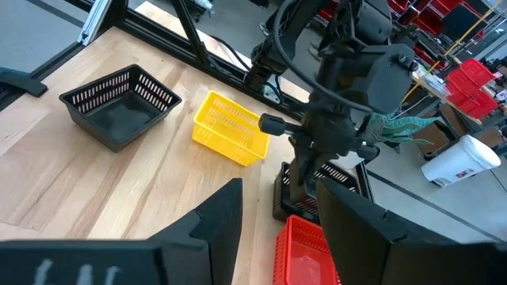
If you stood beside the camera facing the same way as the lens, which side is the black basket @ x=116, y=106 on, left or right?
left
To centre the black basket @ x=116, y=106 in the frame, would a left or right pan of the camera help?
left
